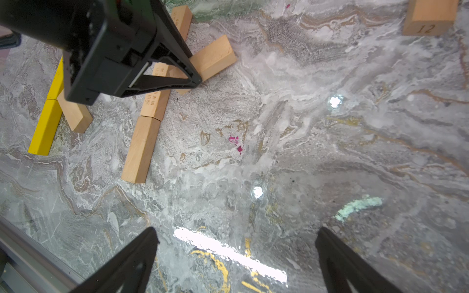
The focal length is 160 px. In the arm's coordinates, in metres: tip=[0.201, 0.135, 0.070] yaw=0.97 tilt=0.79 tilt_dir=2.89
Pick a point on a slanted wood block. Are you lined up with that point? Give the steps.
Slanted wood block: pixel (75, 113)
Going straight down, the gripper lands at: (257, 220)
Gap right in the picture: about -0.281 m
Gap up in the picture: about 0.134 m
Picture right, in the arm's axes = (cos(yaw), sin(yaw)) = (cos(0.97), sin(0.97)) = (0.565, 0.825)
Picture up, in the arm's axes = (-sin(yaw), cos(yaw)) = (-0.825, 0.565)
Move = gap right * picture right + gap up * picture up = -0.281 * (0.565, 0.825) + 0.134 * (-0.825, 0.565) = (-0.269, -0.156) m
New position = tip + move = (0.201, 0.135) + (-0.269, -0.156) = (-0.068, -0.021) m
Distance to move = sqrt((-0.269)^2 + (-0.156)^2) = 0.311 m
Lined up (within 0.02 m)? 0.311 >= 0.02, so no
